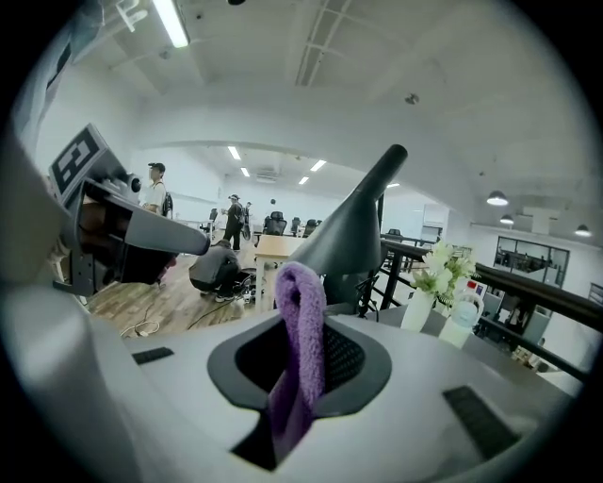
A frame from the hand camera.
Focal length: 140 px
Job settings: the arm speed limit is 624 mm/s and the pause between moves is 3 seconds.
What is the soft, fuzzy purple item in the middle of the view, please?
It looks like a purple cloth or towel.
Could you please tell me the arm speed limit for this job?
624 mm/s
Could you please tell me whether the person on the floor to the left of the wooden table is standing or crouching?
The person is crouching down near the floor.
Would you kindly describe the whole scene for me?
This is a fisheye view of a bright, open indoor workspace with white walls, a wood-look floor and ceiling lights. A purple cloth is in the middle foreground, with dark and grey equipment around it and white flowers to the right. Several people can be seen in the background on the left, near a wooden table and some chairs.
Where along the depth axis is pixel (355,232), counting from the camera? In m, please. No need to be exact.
0.2 metres
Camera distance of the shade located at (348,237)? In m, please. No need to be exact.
0.2 metres
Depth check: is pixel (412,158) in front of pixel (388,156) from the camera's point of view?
no
